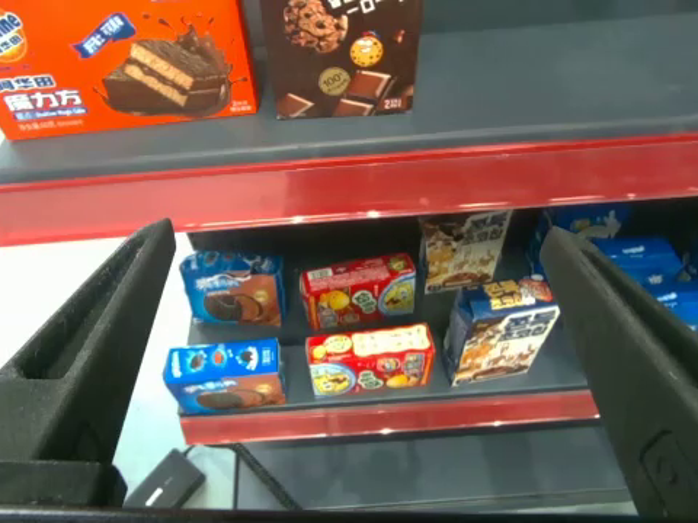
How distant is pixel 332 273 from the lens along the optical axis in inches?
23.59

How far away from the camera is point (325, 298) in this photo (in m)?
0.607

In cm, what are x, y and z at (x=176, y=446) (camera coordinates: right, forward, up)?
(-37.9, 103.3, -40.7)

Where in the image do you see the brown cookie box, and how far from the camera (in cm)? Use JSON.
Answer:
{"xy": [342, 53], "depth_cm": 26.6}

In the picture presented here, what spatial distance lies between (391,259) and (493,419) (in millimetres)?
240

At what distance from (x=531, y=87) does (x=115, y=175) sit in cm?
27.2

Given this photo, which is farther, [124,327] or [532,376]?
[532,376]

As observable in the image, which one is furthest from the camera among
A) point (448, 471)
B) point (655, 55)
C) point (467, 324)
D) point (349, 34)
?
point (448, 471)

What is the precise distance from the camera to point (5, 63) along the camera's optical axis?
25.9cm

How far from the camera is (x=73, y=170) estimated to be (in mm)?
279

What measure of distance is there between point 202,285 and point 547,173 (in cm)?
42.0

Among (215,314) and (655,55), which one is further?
(215,314)

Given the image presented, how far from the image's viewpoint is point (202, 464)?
984mm

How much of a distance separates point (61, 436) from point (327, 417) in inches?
21.65

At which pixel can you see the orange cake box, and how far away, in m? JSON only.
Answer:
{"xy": [103, 66], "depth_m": 0.266}

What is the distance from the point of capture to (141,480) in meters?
0.994

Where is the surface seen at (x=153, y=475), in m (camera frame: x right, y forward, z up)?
(-0.406, 0.970, -0.445)

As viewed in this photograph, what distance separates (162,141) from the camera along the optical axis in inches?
11.35

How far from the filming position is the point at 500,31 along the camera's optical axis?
0.376m
